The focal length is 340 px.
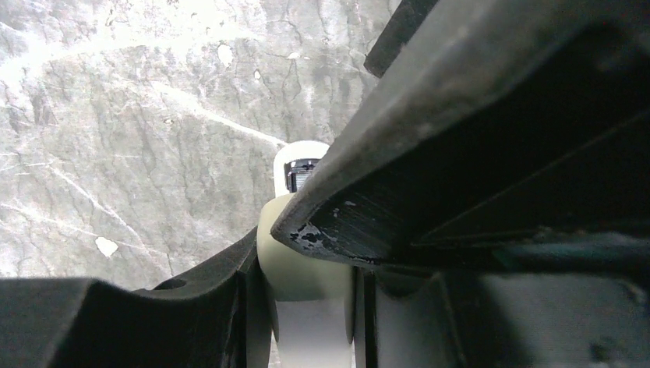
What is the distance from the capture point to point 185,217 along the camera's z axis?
16.0 centimetres

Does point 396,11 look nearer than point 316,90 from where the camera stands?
Yes

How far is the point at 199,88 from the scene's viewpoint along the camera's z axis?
0.145 m

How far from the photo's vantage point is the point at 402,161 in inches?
1.81

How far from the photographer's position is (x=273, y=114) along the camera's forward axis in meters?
0.148

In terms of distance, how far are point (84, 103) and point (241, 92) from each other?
6.8cm

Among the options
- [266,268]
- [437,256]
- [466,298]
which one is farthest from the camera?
[266,268]

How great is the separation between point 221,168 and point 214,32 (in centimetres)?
5.7

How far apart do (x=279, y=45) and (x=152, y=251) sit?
0.113m

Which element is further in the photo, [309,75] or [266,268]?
[309,75]

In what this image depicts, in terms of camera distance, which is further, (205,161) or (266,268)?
(205,161)

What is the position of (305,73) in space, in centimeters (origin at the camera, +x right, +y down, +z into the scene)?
(-0.8, -4.7, 14.4)

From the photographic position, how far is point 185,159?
15.2cm

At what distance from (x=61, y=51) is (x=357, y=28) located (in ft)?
0.402

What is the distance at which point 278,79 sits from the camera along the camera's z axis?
0.475 feet

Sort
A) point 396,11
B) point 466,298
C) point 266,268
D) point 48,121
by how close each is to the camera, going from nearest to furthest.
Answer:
point 466,298 → point 266,268 → point 396,11 → point 48,121

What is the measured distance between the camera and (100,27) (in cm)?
13.7

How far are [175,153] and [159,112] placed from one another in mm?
19

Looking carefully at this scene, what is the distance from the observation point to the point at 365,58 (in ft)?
0.470

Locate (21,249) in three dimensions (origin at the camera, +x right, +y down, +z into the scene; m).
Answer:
(-0.144, 0.031, 0.161)

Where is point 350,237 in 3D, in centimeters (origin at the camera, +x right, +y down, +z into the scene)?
(0.5, 1.1, 7.0)

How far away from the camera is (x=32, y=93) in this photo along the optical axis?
0.469 ft

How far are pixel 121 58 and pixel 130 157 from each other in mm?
42
